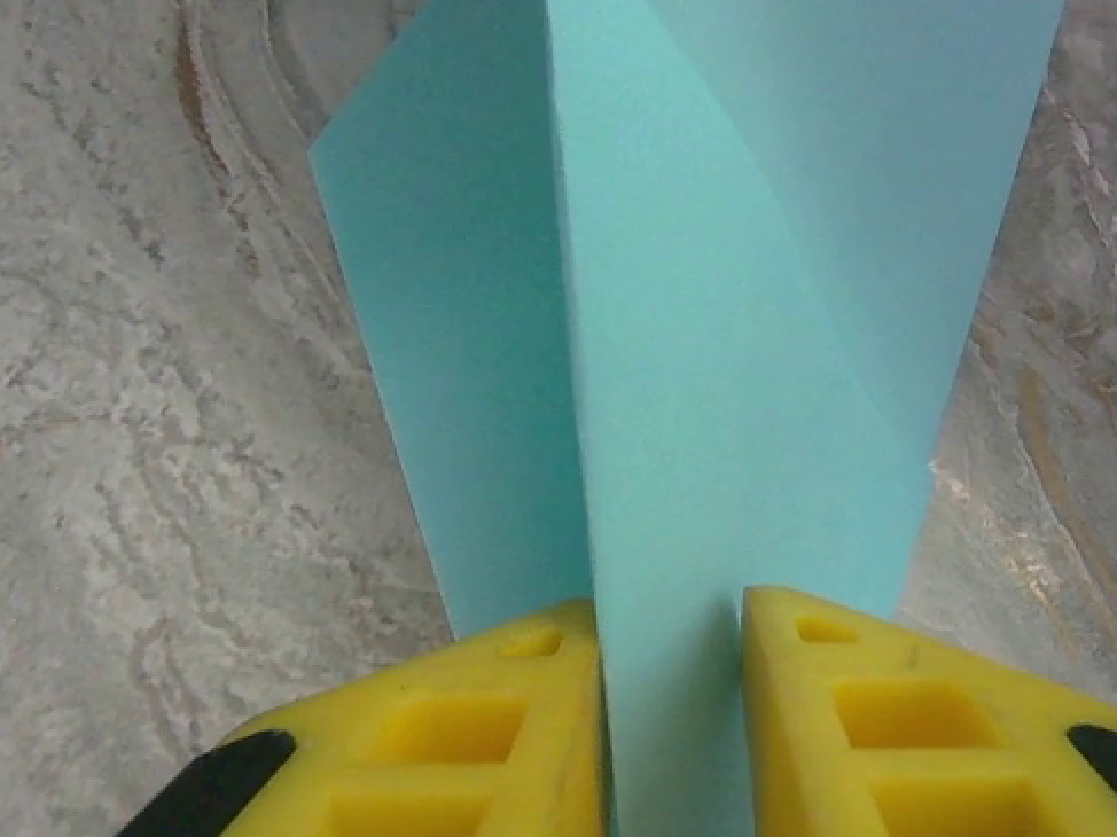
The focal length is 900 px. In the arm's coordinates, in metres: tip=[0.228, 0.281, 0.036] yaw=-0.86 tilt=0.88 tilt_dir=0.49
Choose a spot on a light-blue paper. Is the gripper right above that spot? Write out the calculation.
Light-blue paper: pixel (666, 184)
Spot straight below the gripper: (682, 638)
Gap right in the image: about -0.007 m
Gap up in the image: about 0.043 m
Image right, in the arm's axes = (cos(yaw), sin(yaw)) = (cos(-0.86), sin(-0.86)) = (0.652, -0.758)
Image up, in the arm's axes = (-sin(yaw), cos(yaw)) = (0.758, 0.652)
Move = gap right * image right + gap up * image up = -0.007 * (0.652, -0.758) + 0.043 * (0.758, 0.652) = (0.028, 0.033) m
New position = tip + move = (0.228, 0.281) + (0.028, 0.033) = (0.256, 0.314) m
Length of the move = sqrt(0.028^2 + 0.033^2) = 0.043 m
Lined up (within 0.02 m)? 0.043 >= 0.02, so no
